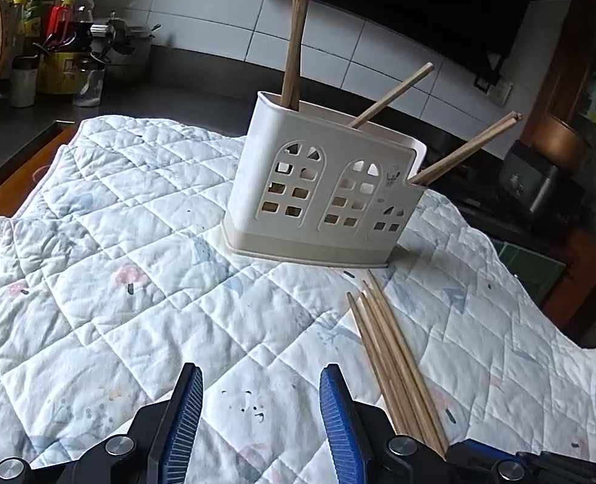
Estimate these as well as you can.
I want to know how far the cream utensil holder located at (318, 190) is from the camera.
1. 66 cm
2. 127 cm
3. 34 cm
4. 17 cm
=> 3. 34 cm
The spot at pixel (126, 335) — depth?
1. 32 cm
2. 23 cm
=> 2. 23 cm
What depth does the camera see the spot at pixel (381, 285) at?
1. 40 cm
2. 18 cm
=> 1. 40 cm
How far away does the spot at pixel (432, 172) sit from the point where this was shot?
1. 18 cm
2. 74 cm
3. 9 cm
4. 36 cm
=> 4. 36 cm
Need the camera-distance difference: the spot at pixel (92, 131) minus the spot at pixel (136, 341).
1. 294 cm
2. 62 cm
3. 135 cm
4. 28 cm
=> 4. 28 cm
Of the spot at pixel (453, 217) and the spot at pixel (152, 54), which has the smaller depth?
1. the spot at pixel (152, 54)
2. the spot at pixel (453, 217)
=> 2. the spot at pixel (453, 217)
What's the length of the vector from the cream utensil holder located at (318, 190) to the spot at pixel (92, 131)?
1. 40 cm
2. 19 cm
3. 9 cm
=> 1. 40 cm
